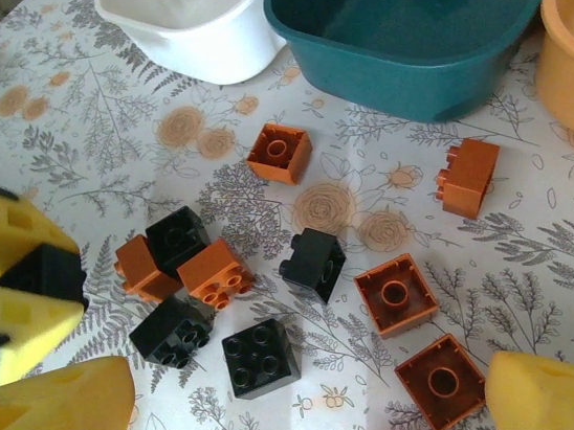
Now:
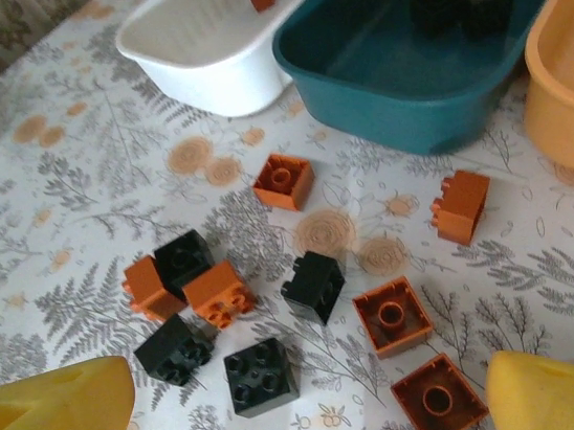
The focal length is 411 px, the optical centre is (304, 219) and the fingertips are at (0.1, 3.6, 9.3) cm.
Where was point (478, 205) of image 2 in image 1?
[486, 176]
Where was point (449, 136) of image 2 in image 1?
[456, 102]
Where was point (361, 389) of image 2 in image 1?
[364, 369]
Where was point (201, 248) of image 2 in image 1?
[195, 226]
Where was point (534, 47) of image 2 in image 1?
[552, 2]
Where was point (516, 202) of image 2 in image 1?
[526, 171]
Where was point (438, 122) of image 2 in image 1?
[443, 88]
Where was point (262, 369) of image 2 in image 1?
[261, 352]
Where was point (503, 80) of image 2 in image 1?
[516, 39]
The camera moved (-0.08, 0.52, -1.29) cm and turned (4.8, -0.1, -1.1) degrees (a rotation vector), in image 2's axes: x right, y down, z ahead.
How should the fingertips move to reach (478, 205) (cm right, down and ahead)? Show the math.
Same point in image 1: (486, 176)
Lens distortion: small
Without the rotation = (486, 176) rotated by (-4.8, 0.1, 1.1) degrees = (486, 214)
Parallax in y = 214 − 205 = 9 px, too small to triangulate
Estimated depth ≈ 22.3 cm
Right of the camera = (x − centre x) × depth / focal length = (478 − 304) × 22.3 / 411 = 9.4 cm
Down from the camera = (y − centre y) × depth / focal length = (205 − 219) × 22.3 / 411 = -0.8 cm
From the fingertips = (right, down, depth) − fingertips = (9.4, -0.8, 22.3) − (0.1, 3.6, 9.3) = (9.3, -4.4, 13.0) cm
Would the fingertips close on that exact spot? no
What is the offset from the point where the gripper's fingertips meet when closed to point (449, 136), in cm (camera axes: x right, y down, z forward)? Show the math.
Same point in image 1: (456, 102)
Lens distortion: small
Without the rotation = (456, 102) rotated by (-4.8, 0.1, 1.1) degrees = (456, 141)
Parallax in x = 456 − 449 = 7 px, too small to triangulate
Estimated depth ≈ 25.5 cm
Right of the camera = (x − centre x) × depth / focal length = (449 − 304) × 25.5 / 411 = 9.0 cm
Down from the camera = (y − centre y) × depth / focal length = (136 − 219) × 25.5 / 411 = -5.1 cm
From the fingertips = (right, down, depth) − fingertips = (9.0, -5.1, 25.5) − (0.1, 3.6, 9.3) = (8.9, -8.7, 16.2) cm
Would the fingertips close on that exact spot? no
